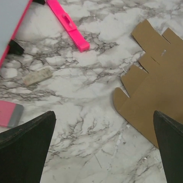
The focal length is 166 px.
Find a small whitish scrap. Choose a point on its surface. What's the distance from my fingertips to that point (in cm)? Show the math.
Where the fingertips would meet: at (103, 114), depth ~ 14.9 cm
Small whitish scrap: at (37, 76), depth ~ 32.3 cm
Ahead = object depth - fingertip depth = 32.3 - 14.9 = 17.4 cm
Right of the fingertips ~ -13.9 cm
Down from the fingertips ~ -5.2 cm
Straight-line distance = sqrt(ahead**2 + right**2 + down**2) = sqrt(17.4**2 + (-13.9)**2 + (-5.2)**2) = 22.9 cm
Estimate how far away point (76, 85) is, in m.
0.356
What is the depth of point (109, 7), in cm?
46.2
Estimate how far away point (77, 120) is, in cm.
33.2
